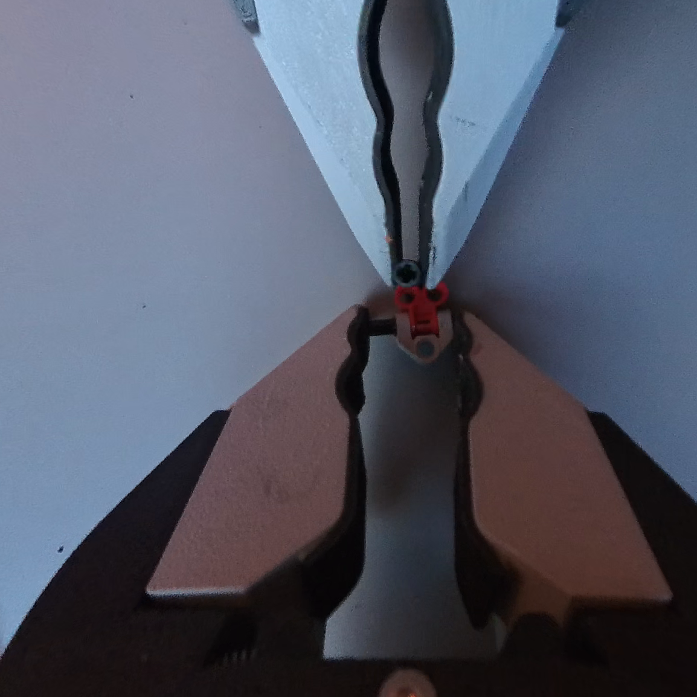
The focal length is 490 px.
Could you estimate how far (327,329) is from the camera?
122mm

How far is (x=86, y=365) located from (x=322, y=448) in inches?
4.13

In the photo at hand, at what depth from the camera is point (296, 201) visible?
0.165 m

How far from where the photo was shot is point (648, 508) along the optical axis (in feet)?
0.224

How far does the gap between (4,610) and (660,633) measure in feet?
0.547

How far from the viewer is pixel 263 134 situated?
6.71 inches

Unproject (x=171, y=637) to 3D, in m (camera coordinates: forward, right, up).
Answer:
(0.061, -0.021, -0.035)

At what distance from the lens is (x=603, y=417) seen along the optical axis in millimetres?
87

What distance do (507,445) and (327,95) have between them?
81mm

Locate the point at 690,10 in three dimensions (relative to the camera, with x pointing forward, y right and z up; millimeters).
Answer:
(166, 126, 124)

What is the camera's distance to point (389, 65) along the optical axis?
0.172 metres

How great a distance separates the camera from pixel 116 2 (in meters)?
0.184

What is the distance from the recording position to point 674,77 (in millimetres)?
162

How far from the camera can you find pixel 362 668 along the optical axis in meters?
0.052

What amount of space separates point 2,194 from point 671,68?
230 millimetres

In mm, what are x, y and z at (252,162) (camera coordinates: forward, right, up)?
(169, -30, 61)

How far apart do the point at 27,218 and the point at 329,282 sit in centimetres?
9.7
